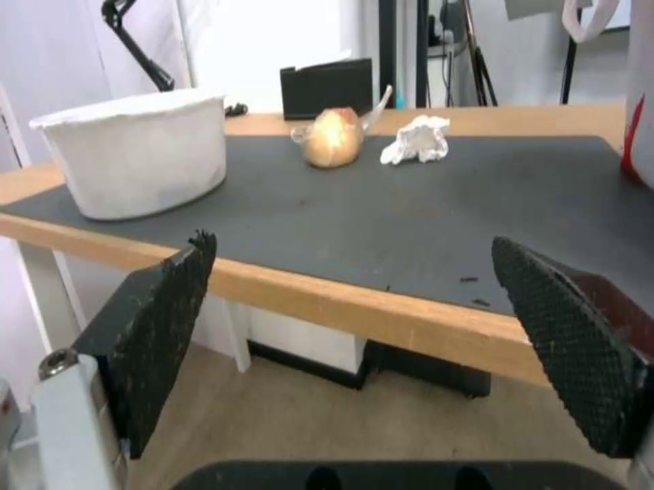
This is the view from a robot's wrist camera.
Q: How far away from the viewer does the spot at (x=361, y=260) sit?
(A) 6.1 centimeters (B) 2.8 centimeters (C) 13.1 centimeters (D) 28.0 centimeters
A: D
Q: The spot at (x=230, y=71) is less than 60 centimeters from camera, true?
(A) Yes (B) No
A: B
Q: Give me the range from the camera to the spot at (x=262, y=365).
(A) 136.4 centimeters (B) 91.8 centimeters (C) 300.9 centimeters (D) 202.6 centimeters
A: A
